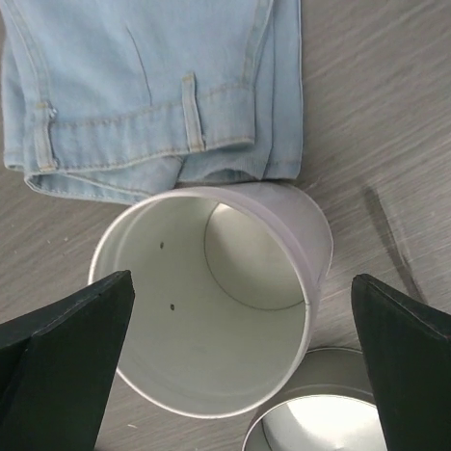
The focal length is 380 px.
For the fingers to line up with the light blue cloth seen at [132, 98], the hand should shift 8.8 cm left.
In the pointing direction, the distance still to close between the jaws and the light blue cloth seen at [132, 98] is 19.3 cm.
